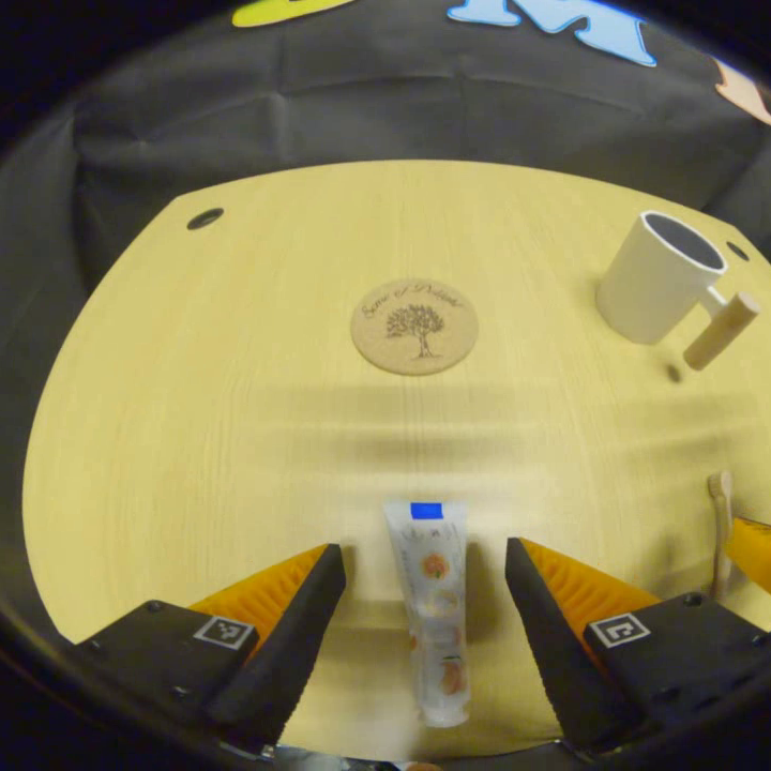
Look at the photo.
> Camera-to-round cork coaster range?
24.1 centimetres from the camera.
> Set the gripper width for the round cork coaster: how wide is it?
Around 9.0 centimetres across.
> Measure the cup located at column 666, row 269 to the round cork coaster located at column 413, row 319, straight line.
Roughly 19.3 centimetres in a straight line.
